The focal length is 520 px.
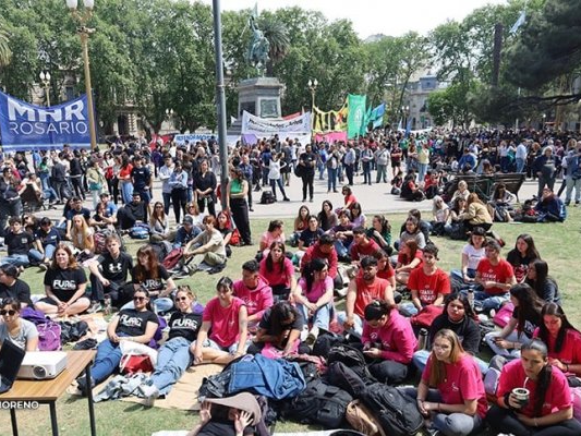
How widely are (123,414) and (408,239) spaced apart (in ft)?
18.5

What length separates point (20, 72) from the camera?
155 ft

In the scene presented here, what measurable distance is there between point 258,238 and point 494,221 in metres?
5.94

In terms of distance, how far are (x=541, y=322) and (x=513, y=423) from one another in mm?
1186

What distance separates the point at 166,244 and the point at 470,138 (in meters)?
25.4

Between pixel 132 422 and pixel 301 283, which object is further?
pixel 301 283

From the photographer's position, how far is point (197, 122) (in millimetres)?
55002

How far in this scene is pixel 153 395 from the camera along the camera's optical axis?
503 centimetres

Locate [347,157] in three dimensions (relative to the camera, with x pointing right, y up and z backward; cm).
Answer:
(211, 225, -1929)

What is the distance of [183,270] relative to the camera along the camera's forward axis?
939 cm

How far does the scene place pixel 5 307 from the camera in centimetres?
524

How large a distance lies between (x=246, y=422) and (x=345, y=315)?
9.58ft

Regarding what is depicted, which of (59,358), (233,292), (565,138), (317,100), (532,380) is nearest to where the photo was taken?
(59,358)

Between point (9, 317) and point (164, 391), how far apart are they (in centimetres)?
175

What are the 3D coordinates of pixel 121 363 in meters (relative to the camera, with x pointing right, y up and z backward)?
(-1.84, -1.58, -5.62)

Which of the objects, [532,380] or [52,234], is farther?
[52,234]

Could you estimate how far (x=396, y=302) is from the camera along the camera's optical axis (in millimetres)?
7245

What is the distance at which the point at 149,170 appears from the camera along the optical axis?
14112mm

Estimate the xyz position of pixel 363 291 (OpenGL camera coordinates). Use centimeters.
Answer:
(91, -91, -645)

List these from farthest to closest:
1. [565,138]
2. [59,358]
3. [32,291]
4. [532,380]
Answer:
[565,138] > [32,291] > [532,380] > [59,358]

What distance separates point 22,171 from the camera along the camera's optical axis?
17.8m

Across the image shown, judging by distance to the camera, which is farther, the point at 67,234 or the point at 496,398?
the point at 67,234

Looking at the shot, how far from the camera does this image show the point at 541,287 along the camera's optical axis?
6.00 meters
